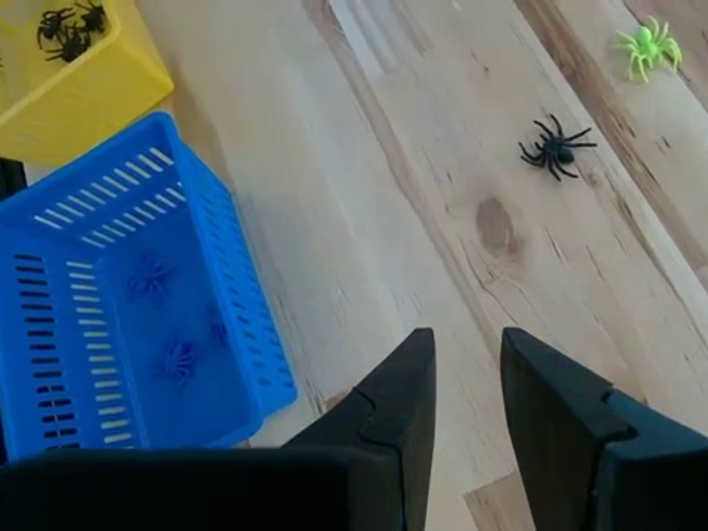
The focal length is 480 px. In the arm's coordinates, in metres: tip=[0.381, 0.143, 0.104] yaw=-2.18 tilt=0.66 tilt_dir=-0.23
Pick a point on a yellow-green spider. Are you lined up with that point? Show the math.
Yellow-green spider: pixel (648, 46)
Going straight down, the gripper lands at: (521, 366)
Gap right in the image: about 0.068 m
Gap up in the image: about 0.149 m
Image right, in the arm's axes = (cos(yaw), sin(yaw)) = (cos(-2.18), sin(-2.18)) = (-0.572, -0.820)
Image up, in the arm's axes = (-sin(yaw), cos(yaw)) = (0.820, -0.572)
Move = gap right * image right + gap up * image up = 0.068 * (-0.572, -0.820) + 0.149 * (0.820, -0.572) = (0.083, -0.141) m
Target = tip + move = (0.381, 0.143) + (0.083, -0.141) = (0.464, 0.002) m
Length of the move = sqrt(0.083^2 + (-0.141)^2) = 0.164 m
Lined up (within 0.02 m)? 0.164 >= 0.02, so no
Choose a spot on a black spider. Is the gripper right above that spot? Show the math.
Black spider: pixel (555, 146)
Going straight down, the gripper lands at: (521, 366)
Gap right in the image: about 0.022 m
Gap up in the image: about 0.102 m
Image right, in the arm's axes = (cos(yaw), sin(yaw)) = (cos(-2.18), sin(-2.18)) = (-0.572, -0.820)
Image up, in the arm's axes = (-sin(yaw), cos(yaw)) = (0.820, -0.572)
Move = gap right * image right + gap up * image up = 0.022 * (-0.572, -0.820) + 0.102 * (0.820, -0.572) = (0.071, -0.076) m
Target = tip + move = (0.381, 0.143) + (0.071, -0.076) = (0.452, 0.067) m
Length of the move = sqrt(0.071^2 + (-0.076)^2) = 0.104 m
Lined up (within 0.02 m)? 0.104 >= 0.02, so no
